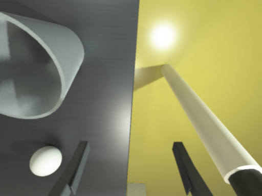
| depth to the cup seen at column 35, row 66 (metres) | 0.174 |
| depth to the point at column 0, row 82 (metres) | 0.135 |
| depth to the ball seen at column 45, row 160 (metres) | 0.256 |
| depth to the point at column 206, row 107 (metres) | 0.515 |
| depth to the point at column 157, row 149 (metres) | 1.528 |
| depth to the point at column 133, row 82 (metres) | 0.219 |
